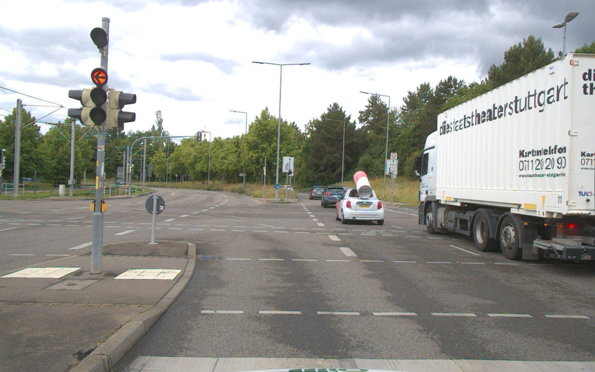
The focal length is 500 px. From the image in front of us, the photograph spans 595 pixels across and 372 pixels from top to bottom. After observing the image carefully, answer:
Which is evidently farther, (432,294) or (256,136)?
(256,136)

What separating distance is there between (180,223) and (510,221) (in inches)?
474

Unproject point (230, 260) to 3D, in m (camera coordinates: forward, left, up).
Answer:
(9.87, 1.42, -1.46)

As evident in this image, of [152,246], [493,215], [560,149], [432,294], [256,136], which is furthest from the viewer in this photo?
[256,136]

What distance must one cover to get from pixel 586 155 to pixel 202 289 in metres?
6.34

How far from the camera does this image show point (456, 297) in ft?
23.0

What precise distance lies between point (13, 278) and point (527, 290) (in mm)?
7715

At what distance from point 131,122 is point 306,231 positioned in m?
9.33

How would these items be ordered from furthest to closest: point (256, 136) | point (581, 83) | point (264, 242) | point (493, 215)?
point (256, 136) → point (264, 242) → point (493, 215) → point (581, 83)

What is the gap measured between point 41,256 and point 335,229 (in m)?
9.90

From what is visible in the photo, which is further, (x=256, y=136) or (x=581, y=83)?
(x=256, y=136)

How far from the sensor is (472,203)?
572 inches

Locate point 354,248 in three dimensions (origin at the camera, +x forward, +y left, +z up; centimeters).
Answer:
(1182, -122, -148)

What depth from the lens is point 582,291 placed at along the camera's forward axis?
7.58 m

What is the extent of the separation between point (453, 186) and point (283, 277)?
309 inches

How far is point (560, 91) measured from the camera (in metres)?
8.78

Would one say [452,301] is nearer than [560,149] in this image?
Yes

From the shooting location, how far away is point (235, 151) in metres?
78.2

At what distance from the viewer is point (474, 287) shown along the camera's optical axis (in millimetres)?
7559

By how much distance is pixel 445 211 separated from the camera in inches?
605

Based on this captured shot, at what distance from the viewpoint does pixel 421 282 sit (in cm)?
797

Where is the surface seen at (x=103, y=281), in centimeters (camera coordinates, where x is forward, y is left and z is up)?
(750, 298, -140)

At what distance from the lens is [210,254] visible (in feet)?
35.3
